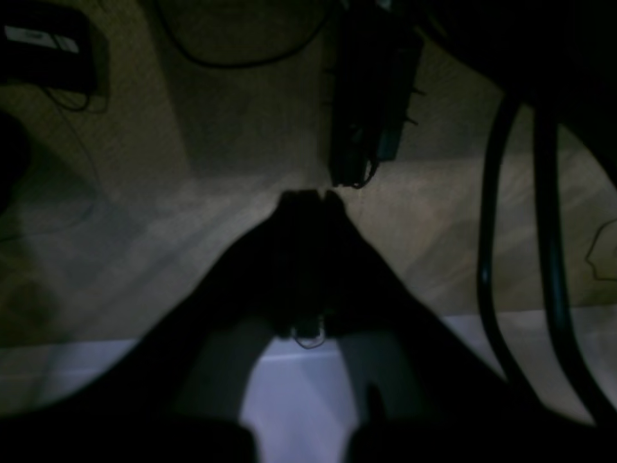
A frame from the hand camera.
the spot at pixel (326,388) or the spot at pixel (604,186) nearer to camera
spot at pixel (604,186)

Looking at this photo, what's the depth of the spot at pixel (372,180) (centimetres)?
81.3

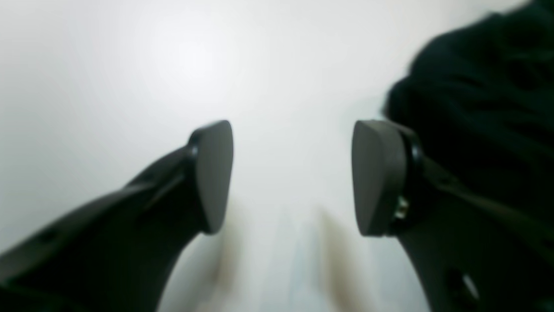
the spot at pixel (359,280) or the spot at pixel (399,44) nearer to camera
spot at pixel (359,280)

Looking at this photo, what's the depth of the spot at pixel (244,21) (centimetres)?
18.4

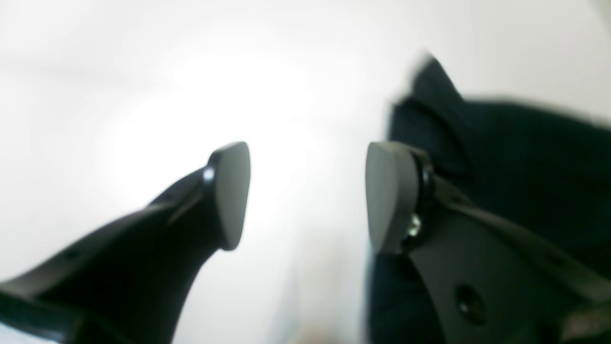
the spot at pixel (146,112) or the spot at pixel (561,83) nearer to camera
spot at pixel (146,112)

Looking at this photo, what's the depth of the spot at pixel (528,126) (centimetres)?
23.0

